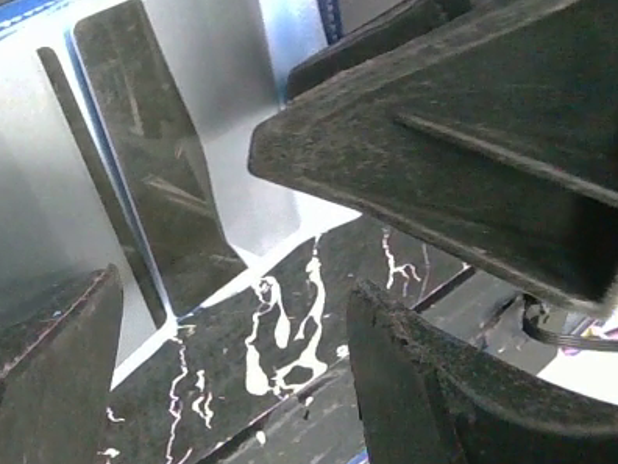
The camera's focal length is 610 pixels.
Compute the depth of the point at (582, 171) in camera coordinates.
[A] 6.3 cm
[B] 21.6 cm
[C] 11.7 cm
C
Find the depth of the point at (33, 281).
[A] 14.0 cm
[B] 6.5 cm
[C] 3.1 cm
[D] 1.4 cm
A
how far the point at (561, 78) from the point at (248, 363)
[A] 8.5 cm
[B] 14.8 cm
B
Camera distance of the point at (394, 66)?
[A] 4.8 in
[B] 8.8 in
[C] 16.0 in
A
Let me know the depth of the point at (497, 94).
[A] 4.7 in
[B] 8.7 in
A
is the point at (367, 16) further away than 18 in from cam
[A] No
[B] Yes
A
